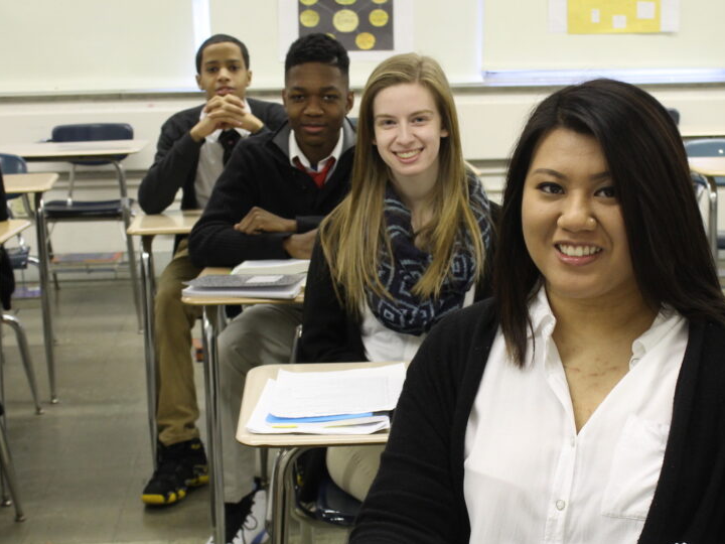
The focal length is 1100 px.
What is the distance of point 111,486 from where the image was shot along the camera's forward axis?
10.9 feet

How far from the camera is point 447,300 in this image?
221 cm

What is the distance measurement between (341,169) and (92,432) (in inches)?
56.3

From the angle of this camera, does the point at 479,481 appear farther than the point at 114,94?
No

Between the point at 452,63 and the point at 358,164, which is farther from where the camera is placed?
the point at 452,63

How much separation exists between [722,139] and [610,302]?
4.55 metres

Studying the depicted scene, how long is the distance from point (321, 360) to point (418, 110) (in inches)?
22.0

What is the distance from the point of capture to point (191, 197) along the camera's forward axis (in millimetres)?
3787

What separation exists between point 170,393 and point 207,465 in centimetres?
25

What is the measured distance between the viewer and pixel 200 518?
10.0 feet

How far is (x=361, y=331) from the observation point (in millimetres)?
2280

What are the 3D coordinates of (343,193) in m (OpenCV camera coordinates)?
(-0.05, -0.22, 3.08)

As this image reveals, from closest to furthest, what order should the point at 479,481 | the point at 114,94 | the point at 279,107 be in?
1. the point at 479,481
2. the point at 279,107
3. the point at 114,94

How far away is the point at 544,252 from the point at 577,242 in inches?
1.9

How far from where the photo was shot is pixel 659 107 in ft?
3.94

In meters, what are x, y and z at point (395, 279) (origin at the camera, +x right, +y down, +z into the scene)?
(0.07, 0.02, 2.21)

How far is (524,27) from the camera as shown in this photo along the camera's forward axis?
20.7ft

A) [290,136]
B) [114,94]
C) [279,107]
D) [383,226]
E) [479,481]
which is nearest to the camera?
[479,481]

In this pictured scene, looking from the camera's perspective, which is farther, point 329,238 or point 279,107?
point 279,107

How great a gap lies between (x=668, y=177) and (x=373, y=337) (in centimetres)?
117

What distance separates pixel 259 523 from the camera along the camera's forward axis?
2.80 metres

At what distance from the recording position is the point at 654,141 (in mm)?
1171

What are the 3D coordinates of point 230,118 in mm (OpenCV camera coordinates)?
(-419, -487, 3519)
